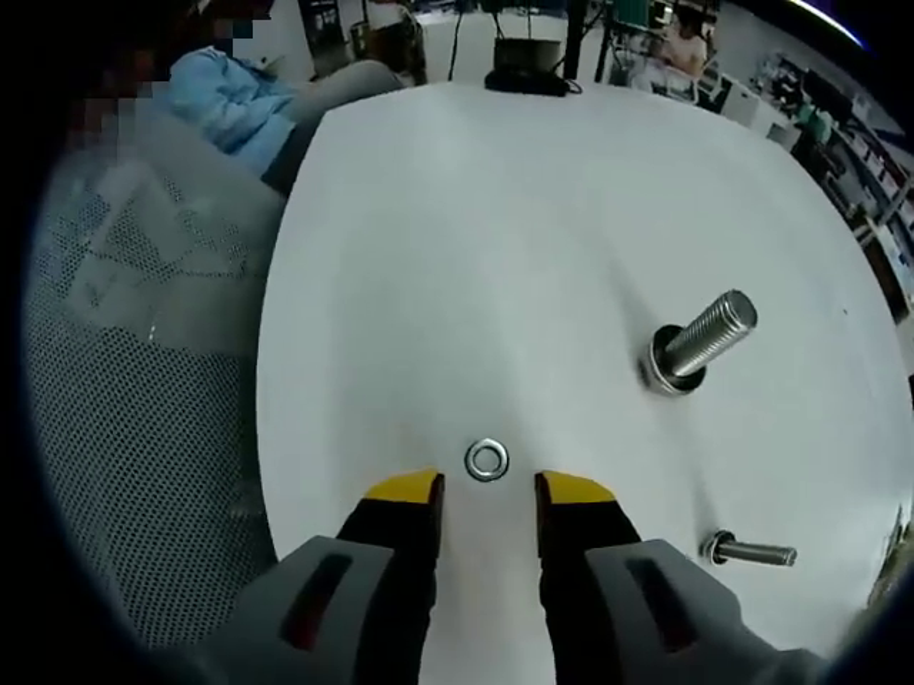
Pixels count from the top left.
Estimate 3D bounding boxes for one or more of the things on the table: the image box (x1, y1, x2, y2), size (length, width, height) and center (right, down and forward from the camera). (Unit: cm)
1. silver metal bolt: [640, 290, 758, 395]; [3.4, 2.9, 6.6]; [10.1, 0.4, 10.3] cm

